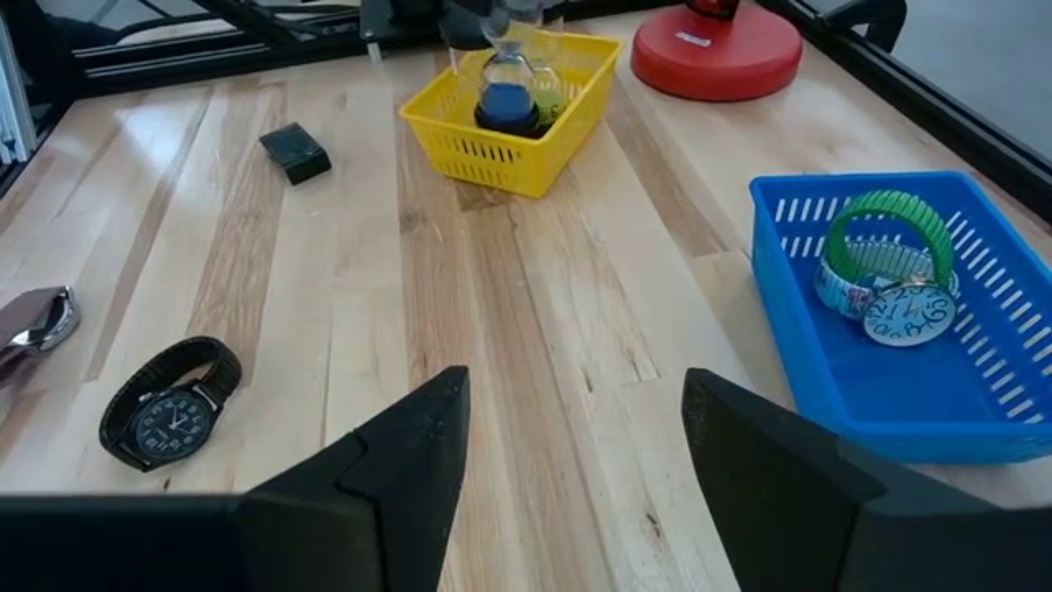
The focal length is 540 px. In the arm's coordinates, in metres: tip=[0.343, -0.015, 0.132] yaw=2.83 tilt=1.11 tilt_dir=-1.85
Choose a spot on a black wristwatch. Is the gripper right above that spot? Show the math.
Black wristwatch: pixel (161, 413)
Where the gripper would land: (579, 591)
Gap right in the image ≈ -0.192 m
Gap up in the image ≈ 0.072 m
Image right, in the arm's axes = (cos(yaw), sin(yaw)) = (cos(2.83), sin(2.83)) = (-0.952, 0.307)
Image up, in the arm's axes = (-sin(yaw), cos(yaw)) = (-0.307, -0.952)
Move = gap right × image right + gap up × image up = -0.192 × (-0.952, 0.307) + 0.072 × (-0.307, -0.952) = (0.161, -0.127) m
Target = tip + move = (0.343, -0.015) + (0.161, -0.127) = (0.504, -0.142) m
Length of the move = √(0.161² + (-0.127)²) = 0.205 m
Lined up (within 0.02 m)? 0.205 ≥ 0.02, so no
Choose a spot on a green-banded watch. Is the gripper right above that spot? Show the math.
Green-banded watch: pixel (885, 282)
Where the gripper would land: (579, 591)
Gap right in the image ≈ 0.169 m
Gap up in the image ≈ 0.135 m
Image right, in the arm's axes = (cos(yaw), sin(yaw)) = (cos(2.83), sin(2.83)) = (-0.952, 0.307)
Image up, in the arm's axes = (-sin(yaw), cos(yaw)) = (-0.307, -0.952)
Move = gap right × image right + gap up × image up = 0.169 × (-0.952, 0.307) + 0.135 × (-0.307, -0.952) = (-0.202, -0.077) m
Target = tip + move = (0.343, -0.015) + (-0.202, -0.077) = (0.141, -0.092) m
Length of the move = √((-0.202)² + (-0.077)²) = 0.216 m
Lined up (within 0.02 m)? 0.216 ≥ 0.02, so no
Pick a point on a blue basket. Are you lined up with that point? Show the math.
Blue basket: pixel (944, 402)
Where the gripper would land: (579, 591)
Gap right in the image ≈ 0.181 m
Gap up in the image ≈ 0.077 m
Image right, in the arm's axes = (cos(yaw), sin(yaw)) = (cos(2.83), sin(2.83)) = (-0.952, 0.307)
Image up, in the arm's axes = (-sin(yaw), cos(yaw)) = (-0.307, -0.952)
Move = gap right × image right + gap up × image up = 0.181 × (-0.952, 0.307) + 0.077 × (-0.307, -0.952) = (-0.196, -0.018) m
Target = tip + move = (0.343, -0.015) + (-0.196, -0.018) = (0.147, -0.033) m
Length of the move = √((-0.196)² + (-0.018)²) = 0.197 m
Lined up (within 0.02 m)? 0.197 ≥ 0.02, so no
